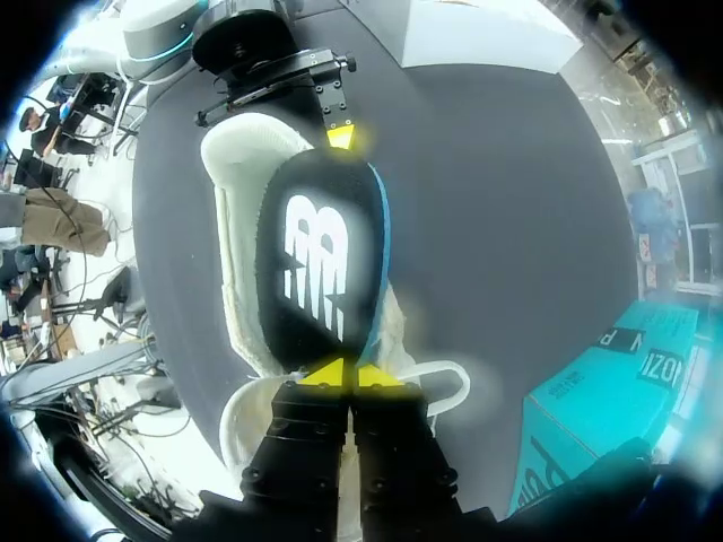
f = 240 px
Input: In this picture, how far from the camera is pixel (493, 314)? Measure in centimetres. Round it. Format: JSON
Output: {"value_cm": 19}
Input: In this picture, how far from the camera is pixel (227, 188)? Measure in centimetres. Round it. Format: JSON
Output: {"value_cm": 11}
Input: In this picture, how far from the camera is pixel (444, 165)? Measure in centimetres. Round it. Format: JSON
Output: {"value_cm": 19}
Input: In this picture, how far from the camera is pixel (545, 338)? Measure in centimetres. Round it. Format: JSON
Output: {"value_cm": 19}
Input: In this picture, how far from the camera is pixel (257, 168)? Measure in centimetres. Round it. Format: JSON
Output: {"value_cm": 12}
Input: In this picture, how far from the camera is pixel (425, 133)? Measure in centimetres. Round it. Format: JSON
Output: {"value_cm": 19}
